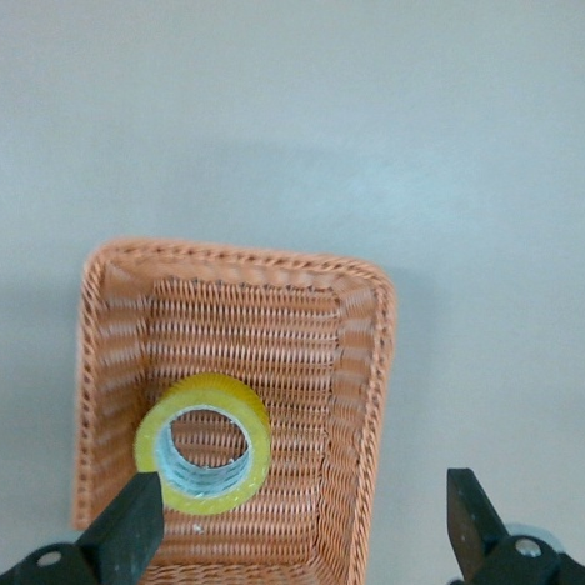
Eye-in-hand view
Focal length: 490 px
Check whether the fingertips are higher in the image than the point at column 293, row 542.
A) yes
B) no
A) yes
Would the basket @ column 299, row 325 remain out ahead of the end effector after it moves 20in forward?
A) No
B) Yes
A) No
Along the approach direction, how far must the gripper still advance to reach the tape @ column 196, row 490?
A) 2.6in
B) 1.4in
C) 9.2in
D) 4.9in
C) 9.2in
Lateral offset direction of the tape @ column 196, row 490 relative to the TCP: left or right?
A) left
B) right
A) left
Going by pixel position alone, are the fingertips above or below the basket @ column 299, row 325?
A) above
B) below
B) below
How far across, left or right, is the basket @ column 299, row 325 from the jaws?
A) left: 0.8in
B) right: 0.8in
A) left: 0.8in
